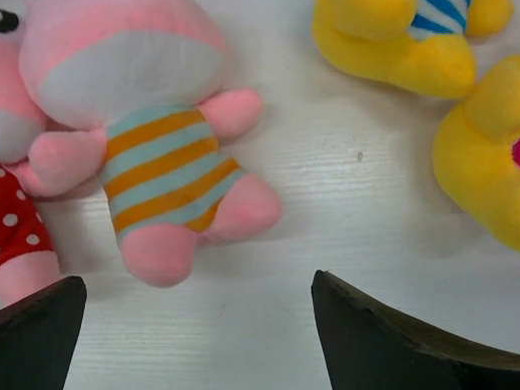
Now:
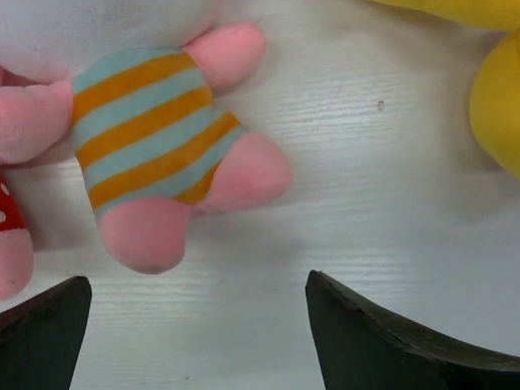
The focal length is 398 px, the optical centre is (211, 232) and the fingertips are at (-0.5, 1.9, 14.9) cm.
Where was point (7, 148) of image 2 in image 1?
[52, 179]
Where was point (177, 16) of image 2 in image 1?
[192, 82]
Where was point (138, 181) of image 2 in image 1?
[155, 210]
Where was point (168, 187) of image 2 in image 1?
[179, 216]
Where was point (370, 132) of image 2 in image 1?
[351, 178]
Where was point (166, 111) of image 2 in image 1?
[180, 155]
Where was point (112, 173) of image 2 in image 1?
[134, 203]
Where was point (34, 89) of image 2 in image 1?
[78, 134]
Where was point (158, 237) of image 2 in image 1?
[169, 256]
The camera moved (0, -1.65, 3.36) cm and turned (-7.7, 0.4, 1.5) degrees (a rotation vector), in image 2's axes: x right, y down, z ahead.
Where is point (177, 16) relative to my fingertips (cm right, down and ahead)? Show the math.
Match in image 1: (192, 82)
Lens distortion: small
Without the rotation = (192, 82) rotated by (7.7, -0.4, -1.5) degrees = (183, 18)
Parallax in x = 183 - 177 = 6 px, too small to triangulate
Depth: about 16.6 cm
Right of the camera = (x - centre x) * depth / focal length = (177 - 211) * 16.6 / 398 = -1.4 cm
Down from the camera = (y - centre y) * depth / focal length = (16 - 232) * 16.6 / 398 = -9.0 cm
Offset = (right, down, depth) - fingertips = (-1.4, -9.0, 16.6) - (-0.5, 1.9, 14.9) = (-0.9, -10.9, 1.7) cm
If I closed now, would that point be between the fingertips? no
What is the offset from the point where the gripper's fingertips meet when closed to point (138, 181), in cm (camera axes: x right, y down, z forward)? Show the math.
Match in image 1: (155, 210)
Lens distortion: small
Without the rotation = (155, 210) rotated by (7.7, -0.4, -1.5) degrees = (150, 157)
Parallax in y = 157 - 181 = -24 px
Pixels from centre = 157 - 232 = -75 px
Depth = (focal length * move down - pixels from centre * move ahead) / parallax = (398 * (-1.65) - (-75) * 3.36) / (-24) = (-656.7 - (-252)) / (-24) = -404.7 / (-24) = 16.9 cm
Right of the camera = (x - centre x) * depth / focal length = (138 - 211) * 16.9 / 398 = -3.1 cm
Down from the camera = (y - centre y) * depth / focal length = (181 - 232) * 16.9 / 398 = -2.2 cm
Offset = (right, down, depth) - fingertips = (-3.1, -2.2, 16.9) - (-0.5, 1.9, 14.9) = (-2.6, -4.1, 2.0) cm
If I closed now, would that point be between the fingertips? no
